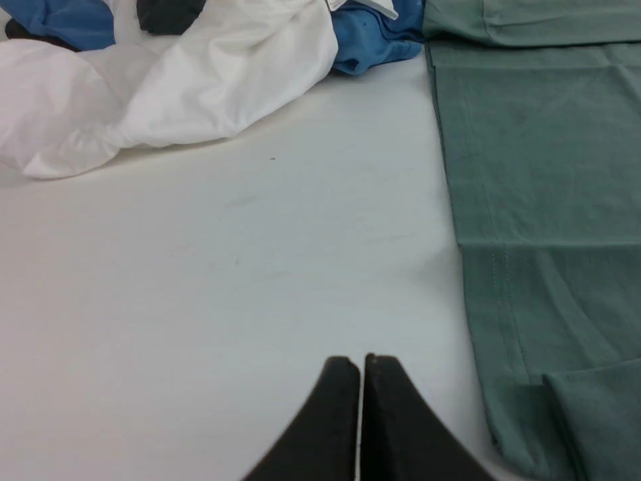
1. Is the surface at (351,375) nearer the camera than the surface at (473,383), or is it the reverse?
surface at (351,375)
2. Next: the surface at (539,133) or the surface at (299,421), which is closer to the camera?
surface at (299,421)
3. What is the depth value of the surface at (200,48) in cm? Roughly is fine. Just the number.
44
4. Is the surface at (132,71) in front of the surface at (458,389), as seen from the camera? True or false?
false
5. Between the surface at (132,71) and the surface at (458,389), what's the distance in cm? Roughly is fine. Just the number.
36
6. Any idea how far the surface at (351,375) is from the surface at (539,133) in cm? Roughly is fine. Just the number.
34
